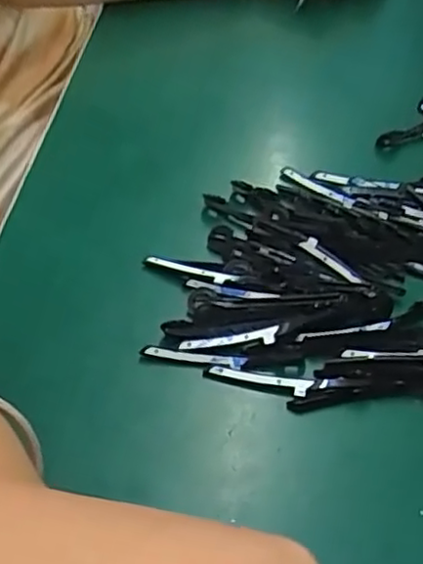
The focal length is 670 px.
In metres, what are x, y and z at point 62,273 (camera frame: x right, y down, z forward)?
(-0.077, -0.003, 0.354)

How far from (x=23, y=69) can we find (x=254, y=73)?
331 mm

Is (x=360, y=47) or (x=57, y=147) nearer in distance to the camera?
(x=57, y=147)

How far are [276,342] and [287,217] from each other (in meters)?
0.080

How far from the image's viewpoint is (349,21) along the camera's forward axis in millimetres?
518

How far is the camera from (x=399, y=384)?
28.9 centimetres

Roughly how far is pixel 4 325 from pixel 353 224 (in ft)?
0.599

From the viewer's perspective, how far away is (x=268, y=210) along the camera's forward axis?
363 mm

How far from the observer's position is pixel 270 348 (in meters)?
0.304

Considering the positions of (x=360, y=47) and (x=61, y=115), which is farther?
(x=360, y=47)

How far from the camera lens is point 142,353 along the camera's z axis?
303 mm

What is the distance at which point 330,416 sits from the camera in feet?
0.951

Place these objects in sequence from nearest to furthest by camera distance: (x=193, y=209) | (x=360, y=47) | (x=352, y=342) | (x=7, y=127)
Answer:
1. (x=352, y=342)
2. (x=193, y=209)
3. (x=360, y=47)
4. (x=7, y=127)

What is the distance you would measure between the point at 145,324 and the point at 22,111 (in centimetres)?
48.6

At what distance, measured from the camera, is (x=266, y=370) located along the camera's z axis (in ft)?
0.972

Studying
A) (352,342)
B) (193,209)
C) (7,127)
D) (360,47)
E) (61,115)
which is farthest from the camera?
(7,127)

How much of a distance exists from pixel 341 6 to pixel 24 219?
0.297m

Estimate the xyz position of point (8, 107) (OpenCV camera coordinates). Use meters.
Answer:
(-0.203, -0.169, 0.718)

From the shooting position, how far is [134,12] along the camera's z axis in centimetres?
50.8

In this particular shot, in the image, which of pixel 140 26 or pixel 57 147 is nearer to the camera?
pixel 57 147

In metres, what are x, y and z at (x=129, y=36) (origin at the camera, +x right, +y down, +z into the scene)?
(-0.055, -0.163, 0.495)

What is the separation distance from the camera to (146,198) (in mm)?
385

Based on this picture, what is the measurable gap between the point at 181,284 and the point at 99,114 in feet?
0.485
